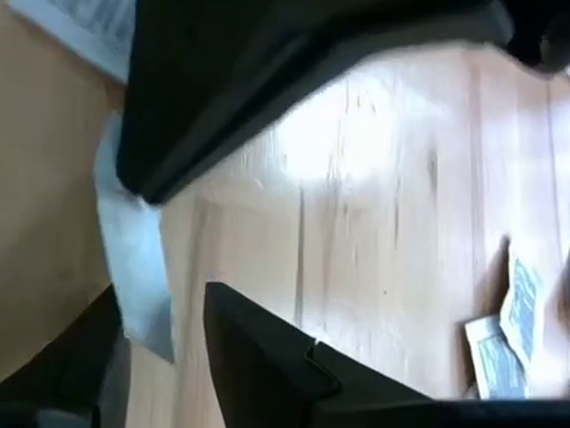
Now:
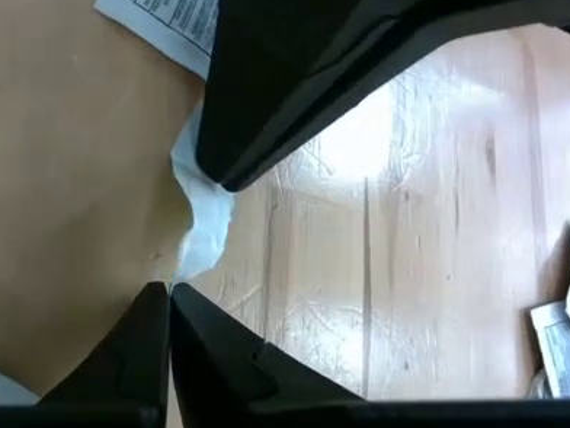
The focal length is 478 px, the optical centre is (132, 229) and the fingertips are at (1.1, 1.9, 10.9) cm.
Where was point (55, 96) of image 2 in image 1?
out of view
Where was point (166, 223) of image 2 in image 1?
[78, 239]
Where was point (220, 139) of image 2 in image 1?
[140, 149]
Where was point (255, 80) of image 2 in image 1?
[167, 89]
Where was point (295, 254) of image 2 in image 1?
[223, 267]
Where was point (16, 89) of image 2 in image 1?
out of view
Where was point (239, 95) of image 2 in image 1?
[153, 104]
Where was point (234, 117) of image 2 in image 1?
[149, 126]
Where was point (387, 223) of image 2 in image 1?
[323, 236]
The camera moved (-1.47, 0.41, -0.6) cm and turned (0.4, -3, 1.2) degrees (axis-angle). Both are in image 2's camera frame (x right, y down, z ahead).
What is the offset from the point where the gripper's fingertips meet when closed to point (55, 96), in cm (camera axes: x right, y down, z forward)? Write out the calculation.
Match in image 1: out of view, so can't triangulate
Estimated depth ≈ 10.5 cm
Right of the camera = (x - centre x) × depth / focal length = (55 - 132) × 10.5 / 478 = -1.7 cm
Down from the camera = (y - centre y) × depth / focal length = (96 - 229) × 10.5 / 478 = -2.9 cm
From the fingertips = (right, down, depth) - fingertips = (-1.7, -2.9, 10.5) - (1.1, 1.9, 10.9) = (-2.8, -4.8, -0.4) cm
Between the fingers? no
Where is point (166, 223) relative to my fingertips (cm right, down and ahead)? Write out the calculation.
Match in image 1: (78, 239)
Lens distortion: small
With the camera's turn undone = (78, 239) rotated by (-0.4, 3, -1.2) degrees = (103, 243)
Disparity in x = 103 - 166 = -63 px
Pixels from centre = 103 - 132 = -29 px
Depth = (focal length × move right - pixels from centre × move ahead) / disparity = (478 × (-1.47) - (-29) × (-0.6)) / (-63) = (-702.66 - 17.4) / (-63) = -720.06 / (-63) = 11.4 cm
Right of the camera = (x - centre x) × depth / focal length = (166 - 132) × 11.4 / 478 = 0.8 cm
Down from the camera = (y - centre y) × depth / focal length = (223 - 229) × 11.4 / 478 = -0.1 cm
From the fingertips = (right, down, depth) - fingertips = (0.8, -0.1, 11.4) - (1.1, 1.9, 10.9) = (-0.3, -2.0, 0.5) cm
Between the fingers? maybe
